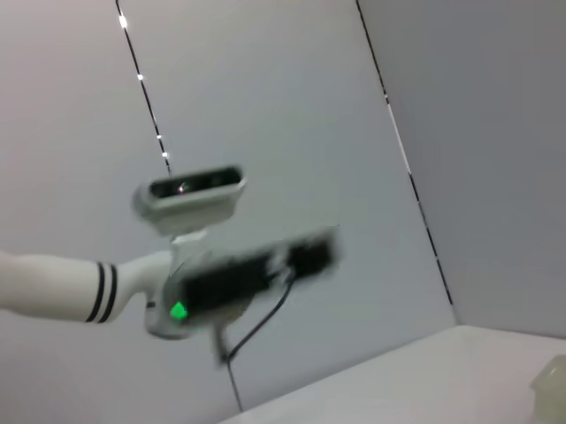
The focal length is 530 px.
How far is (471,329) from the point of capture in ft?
2.989

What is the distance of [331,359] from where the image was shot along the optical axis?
0.907 meters

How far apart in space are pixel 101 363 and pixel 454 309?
1.960ft

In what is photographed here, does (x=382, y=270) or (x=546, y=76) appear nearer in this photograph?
(x=546, y=76)

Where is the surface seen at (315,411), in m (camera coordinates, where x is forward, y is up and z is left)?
(0.749, -0.275, -0.036)

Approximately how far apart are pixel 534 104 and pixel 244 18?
50.1 cm

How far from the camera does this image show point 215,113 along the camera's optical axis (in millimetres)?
898

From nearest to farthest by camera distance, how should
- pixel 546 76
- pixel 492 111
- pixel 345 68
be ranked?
1. pixel 546 76
2. pixel 492 111
3. pixel 345 68

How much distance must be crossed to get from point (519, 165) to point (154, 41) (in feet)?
1.955

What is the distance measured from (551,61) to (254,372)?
62.0 centimetres

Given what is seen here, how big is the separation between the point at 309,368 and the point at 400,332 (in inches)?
6.75

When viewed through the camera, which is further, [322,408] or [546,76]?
[322,408]

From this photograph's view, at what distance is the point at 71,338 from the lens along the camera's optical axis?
809mm

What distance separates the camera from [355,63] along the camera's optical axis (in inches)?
37.72

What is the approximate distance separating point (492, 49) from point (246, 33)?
41.5 centimetres

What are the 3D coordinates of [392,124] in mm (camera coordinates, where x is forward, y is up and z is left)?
(963, 159, -185)

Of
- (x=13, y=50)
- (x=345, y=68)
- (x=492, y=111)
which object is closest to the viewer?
(x=492, y=111)

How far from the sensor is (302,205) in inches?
36.06

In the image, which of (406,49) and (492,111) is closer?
(492,111)

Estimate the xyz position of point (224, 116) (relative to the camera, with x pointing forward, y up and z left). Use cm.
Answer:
(90.1, 16.4, 10.9)

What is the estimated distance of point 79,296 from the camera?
0.520 m

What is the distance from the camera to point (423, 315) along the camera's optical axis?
948mm

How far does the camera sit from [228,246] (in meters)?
0.884
